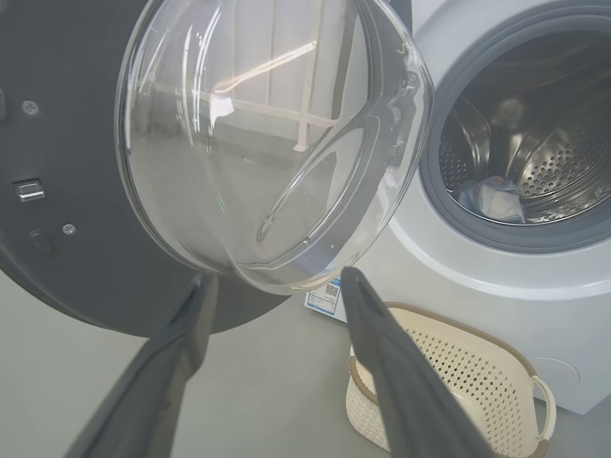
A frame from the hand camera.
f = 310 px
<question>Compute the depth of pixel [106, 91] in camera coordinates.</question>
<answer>166 mm</answer>
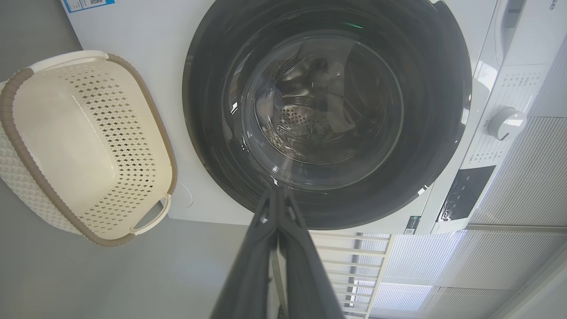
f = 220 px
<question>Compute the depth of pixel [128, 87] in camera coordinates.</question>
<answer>379 mm</answer>
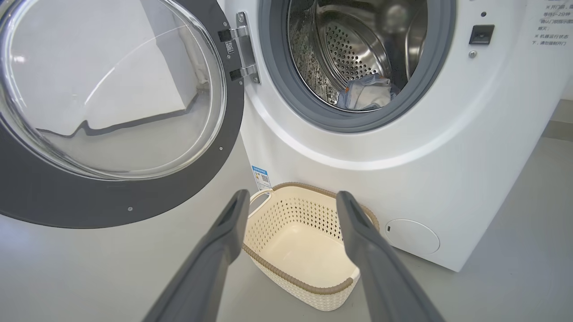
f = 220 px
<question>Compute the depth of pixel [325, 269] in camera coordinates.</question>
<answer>499 mm</answer>
